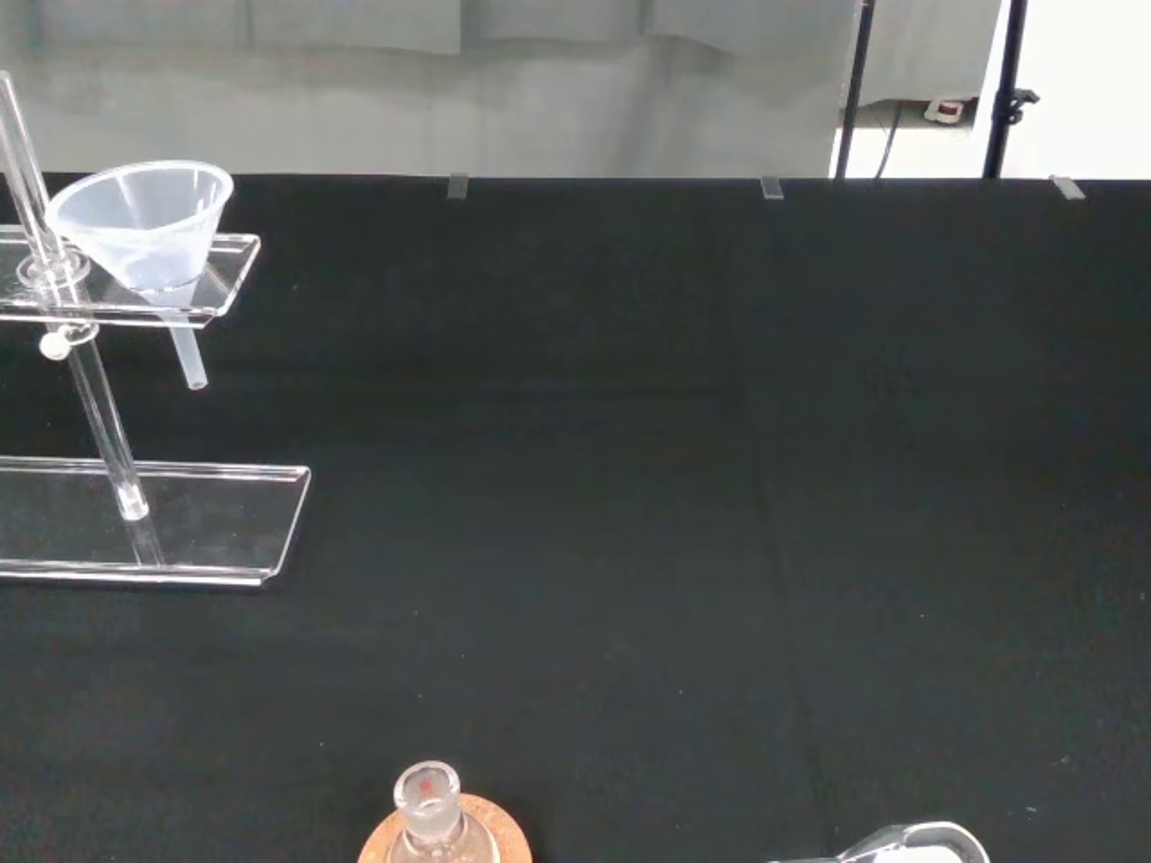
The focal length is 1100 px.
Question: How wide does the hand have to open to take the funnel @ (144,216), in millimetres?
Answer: 74 millimetres.

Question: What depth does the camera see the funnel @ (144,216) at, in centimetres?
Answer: 56.6 centimetres.

